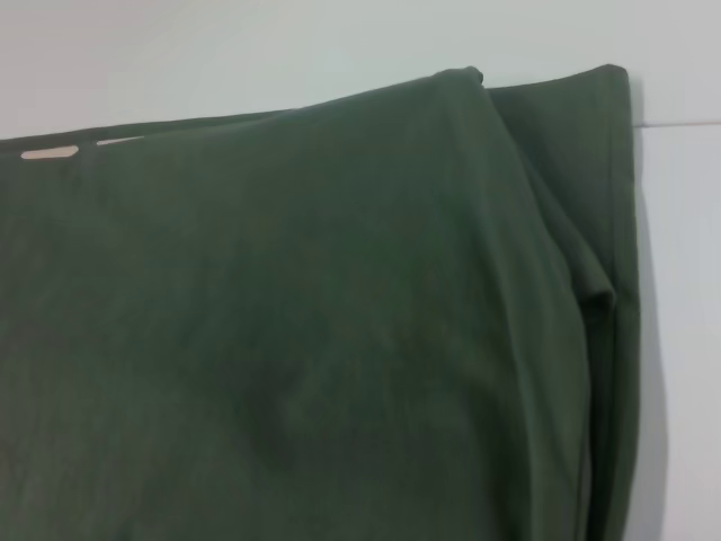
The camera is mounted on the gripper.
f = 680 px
[request] What distance separates pixel (263, 111) from the camera? No need to be exact.
[reply] around 0.37m
[request] Based on this photo, what's the distance between pixel (263, 111) and pixel (568, 18)? No need to be exact.
[reply] around 0.17m
[request] How far does the camera sit from pixel (568, 18)? No need to be exact.
[reply] around 0.35m
[request] What's the z-distance of pixel (78, 62) from the camera? No need to be exact.
[reply] around 0.46m
[request] Looking at this photo, what's the depth of pixel (249, 37)? No need to be exact.
[reply] around 0.42m
[request] What distance separates pixel (49, 85) from pixel (249, 37)? No need to be exact.
[reply] around 0.14m
